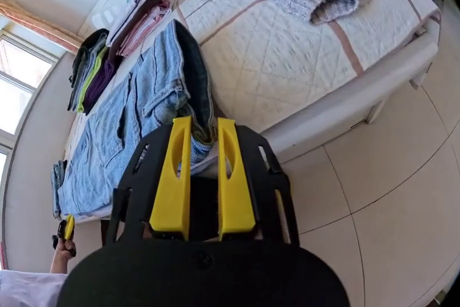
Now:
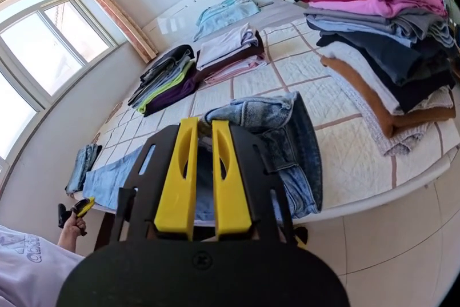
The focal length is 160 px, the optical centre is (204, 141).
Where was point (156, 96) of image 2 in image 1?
[86, 91]
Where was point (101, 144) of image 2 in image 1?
[66, 159]
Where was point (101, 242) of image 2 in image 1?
hidden
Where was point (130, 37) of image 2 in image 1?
[67, 46]
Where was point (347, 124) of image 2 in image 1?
[244, 15]
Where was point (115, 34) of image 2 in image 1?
[53, 50]
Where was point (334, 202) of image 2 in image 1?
[255, 123]
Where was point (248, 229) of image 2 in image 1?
on the gripper
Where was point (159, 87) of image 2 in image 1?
[85, 81]
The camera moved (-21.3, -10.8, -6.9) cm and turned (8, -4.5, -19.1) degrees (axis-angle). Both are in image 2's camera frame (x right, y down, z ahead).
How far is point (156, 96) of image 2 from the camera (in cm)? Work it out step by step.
Match in image 1: (86, 91)
Lens distortion: too large to triangulate
Estimated depth ≈ 91.0 cm
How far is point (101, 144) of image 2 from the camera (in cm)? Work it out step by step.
Match in image 1: (66, 159)
Lens distortion: too large to triangulate
Estimated depth ≈ 122.0 cm
